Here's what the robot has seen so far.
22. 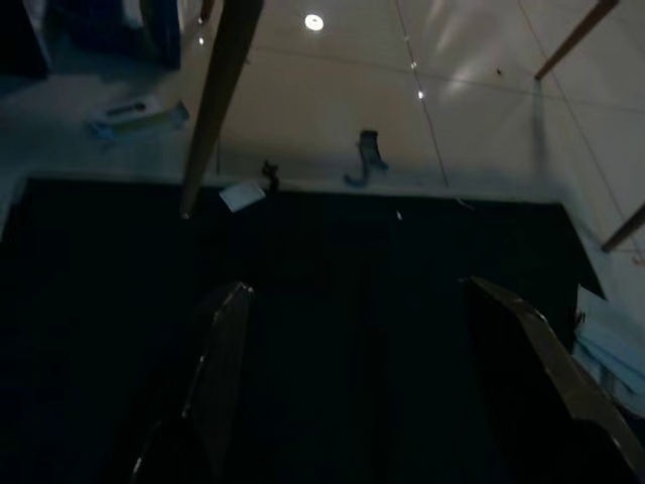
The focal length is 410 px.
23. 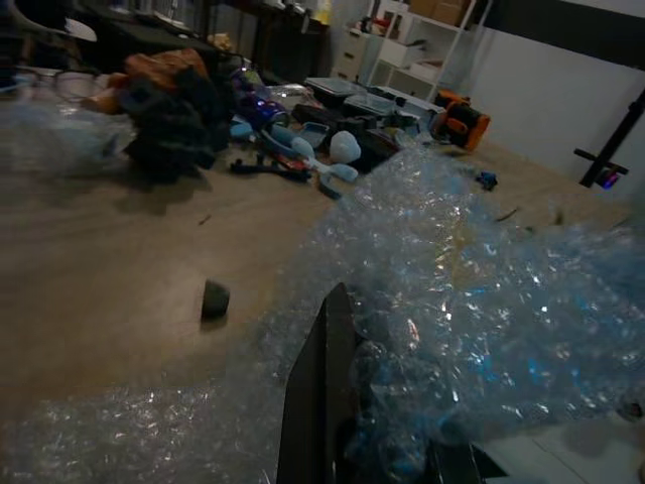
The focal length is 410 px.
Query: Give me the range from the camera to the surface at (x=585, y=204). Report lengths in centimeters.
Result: 81.2 cm
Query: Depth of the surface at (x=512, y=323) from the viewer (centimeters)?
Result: 8.6 cm
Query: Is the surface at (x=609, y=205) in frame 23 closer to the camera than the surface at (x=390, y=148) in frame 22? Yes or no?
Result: Yes
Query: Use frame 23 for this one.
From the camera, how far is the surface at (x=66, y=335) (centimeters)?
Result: 23.5 cm
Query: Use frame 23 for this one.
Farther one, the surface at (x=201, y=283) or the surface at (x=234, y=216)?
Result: The surface at (x=234, y=216)
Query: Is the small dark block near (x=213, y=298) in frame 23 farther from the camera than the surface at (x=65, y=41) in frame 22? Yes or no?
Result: No
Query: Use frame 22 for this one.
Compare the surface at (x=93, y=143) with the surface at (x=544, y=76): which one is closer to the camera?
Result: The surface at (x=93, y=143)
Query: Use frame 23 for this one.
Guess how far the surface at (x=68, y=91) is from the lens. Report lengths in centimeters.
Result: 50.4 cm
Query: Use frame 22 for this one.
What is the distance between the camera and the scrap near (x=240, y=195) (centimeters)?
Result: 83.5 cm
